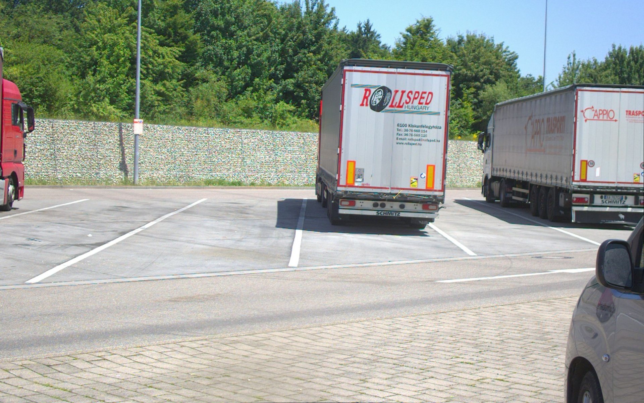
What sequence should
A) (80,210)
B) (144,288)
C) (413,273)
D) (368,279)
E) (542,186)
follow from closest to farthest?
(144,288)
(368,279)
(413,273)
(80,210)
(542,186)

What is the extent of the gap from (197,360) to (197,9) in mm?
50190

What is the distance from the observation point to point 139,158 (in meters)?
48.6

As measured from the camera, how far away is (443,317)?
434 inches

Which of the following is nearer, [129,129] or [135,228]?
[135,228]

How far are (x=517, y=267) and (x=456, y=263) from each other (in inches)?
53.1

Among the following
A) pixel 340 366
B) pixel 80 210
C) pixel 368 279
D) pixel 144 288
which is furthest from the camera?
pixel 80 210

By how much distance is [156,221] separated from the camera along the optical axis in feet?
89.9

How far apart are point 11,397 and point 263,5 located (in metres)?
52.8

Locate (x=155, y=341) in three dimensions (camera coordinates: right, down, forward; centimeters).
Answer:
(-144, 125, 1002)

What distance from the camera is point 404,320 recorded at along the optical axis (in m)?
10.7

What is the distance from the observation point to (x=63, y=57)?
164ft

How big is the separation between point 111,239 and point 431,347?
14.1 meters

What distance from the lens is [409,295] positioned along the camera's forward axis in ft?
47.5

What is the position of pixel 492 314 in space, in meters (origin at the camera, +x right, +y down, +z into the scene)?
(1.72, 1.16, 11.43)

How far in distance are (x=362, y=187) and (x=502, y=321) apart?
15.7 m

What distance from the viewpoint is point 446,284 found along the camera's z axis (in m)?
16.0

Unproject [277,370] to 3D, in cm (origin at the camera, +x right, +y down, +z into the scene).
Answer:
(-29, 121, 809)

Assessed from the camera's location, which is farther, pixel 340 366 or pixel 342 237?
pixel 342 237

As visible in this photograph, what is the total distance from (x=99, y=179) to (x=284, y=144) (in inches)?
431

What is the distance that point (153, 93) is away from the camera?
52012 mm

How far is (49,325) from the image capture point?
11.2 meters
